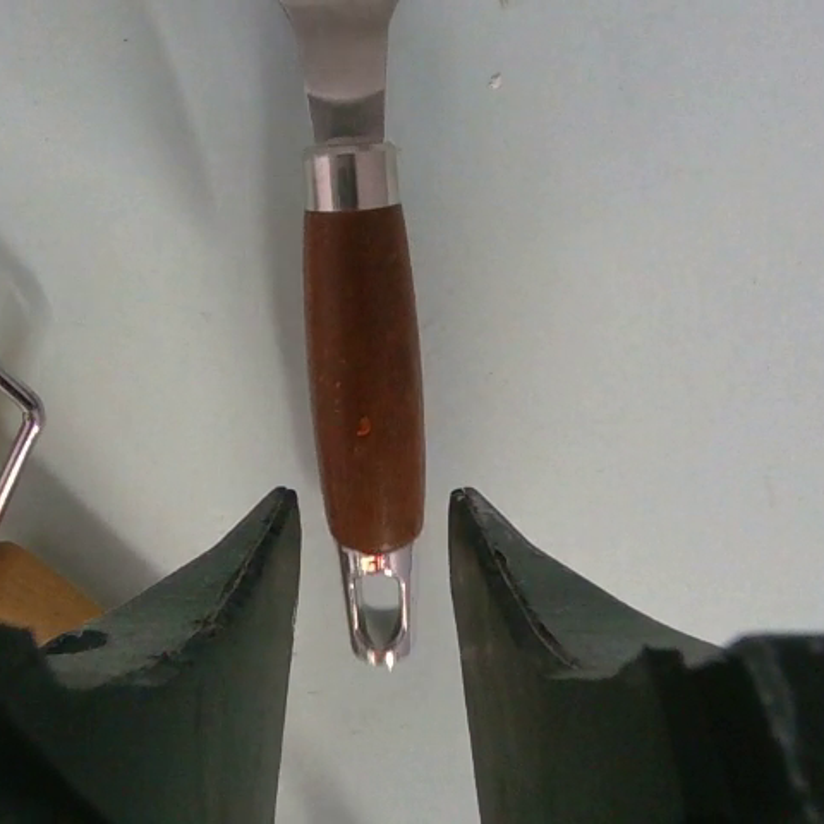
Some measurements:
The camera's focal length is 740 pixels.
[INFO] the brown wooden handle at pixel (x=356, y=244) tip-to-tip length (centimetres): 7.6
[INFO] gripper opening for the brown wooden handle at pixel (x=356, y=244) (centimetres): 2.4
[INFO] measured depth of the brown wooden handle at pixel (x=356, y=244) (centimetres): 14.9
